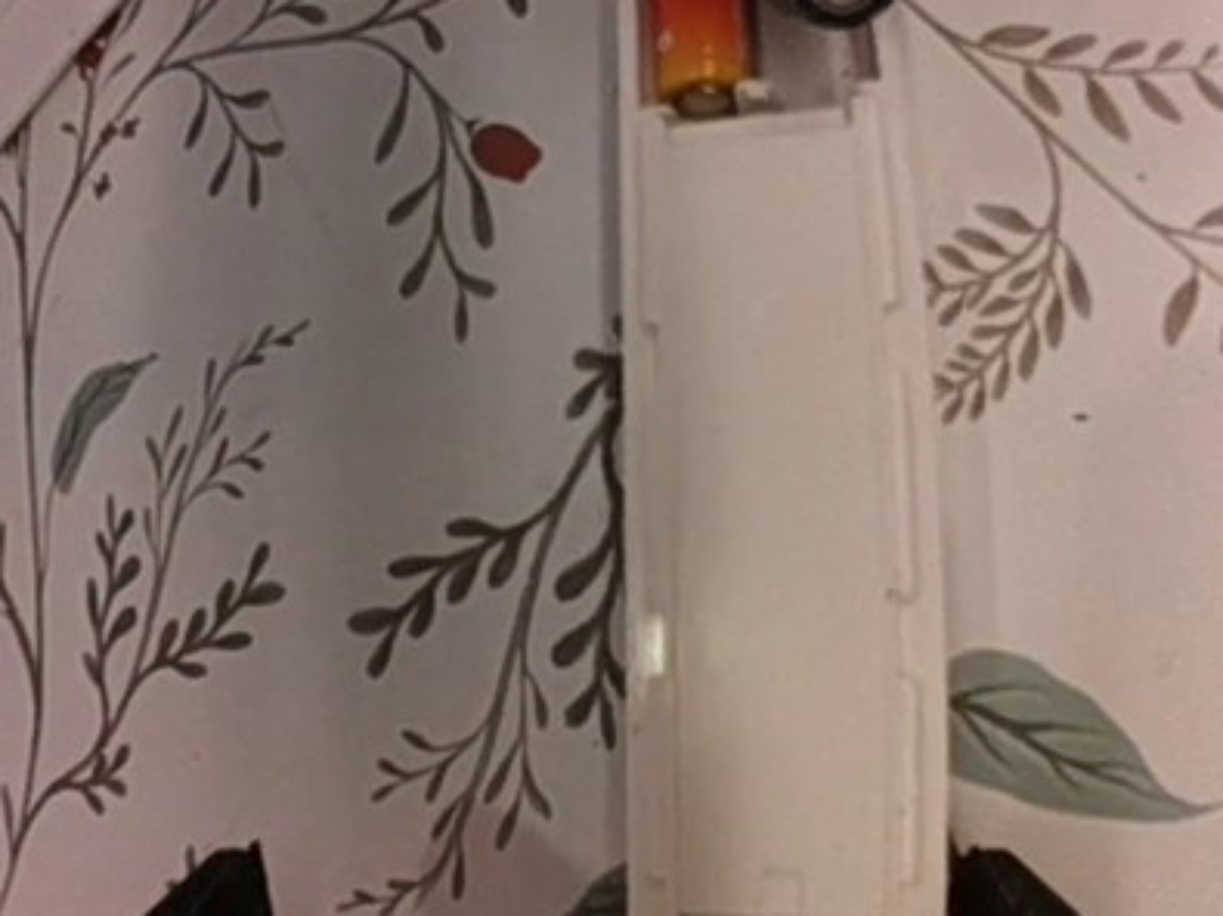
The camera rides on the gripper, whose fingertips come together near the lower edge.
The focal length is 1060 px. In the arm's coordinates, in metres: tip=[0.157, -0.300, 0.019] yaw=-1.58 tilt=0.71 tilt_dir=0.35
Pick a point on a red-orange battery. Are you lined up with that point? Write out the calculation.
Red-orange battery: pixel (701, 41)
Where the gripper would land if lowered straight down: (611, 909)
Offset right in the image ≈ 0.012 m
Offset up in the image ≈ 0.085 m
Image right, in the arm's axes = (cos(yaw), sin(yaw)) = (cos(-1.58), sin(-1.58)) = (-0.009, -1.000)
Image up, in the arm's axes = (-sin(yaw), cos(yaw)) = (1.000, -0.009)
Move = offset right * image right + offset up * image up = 0.012 * (-0.009, -1.000) + 0.085 * (1.000, -0.009) = (0.085, -0.013) m
Goal = tip + move = (0.157, -0.300) + (0.085, -0.013) = (0.242, -0.313) m
Length of the move = sqrt(0.085^2 + (-0.013)^2) = 0.086 m
Lined up (within 0.02 m)? 0.086 >= 0.02, so no
